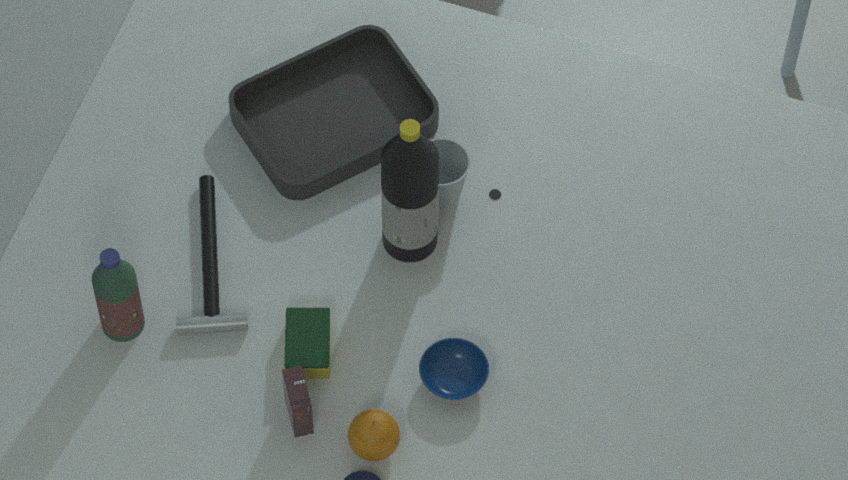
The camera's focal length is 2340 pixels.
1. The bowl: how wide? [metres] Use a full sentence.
The bowl measures 0.11 m across.
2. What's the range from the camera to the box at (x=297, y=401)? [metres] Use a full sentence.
The camera is separated from the box at (x=297, y=401) by 3.45 m.
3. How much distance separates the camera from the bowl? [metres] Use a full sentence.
The depth of the bowl is 3.58 m.
